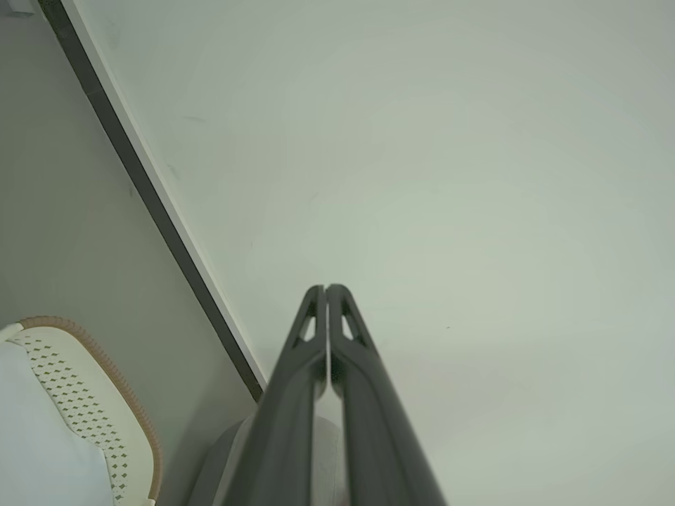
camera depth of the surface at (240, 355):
91.9 cm
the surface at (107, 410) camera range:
42.5 cm
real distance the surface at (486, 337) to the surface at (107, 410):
78.8 cm
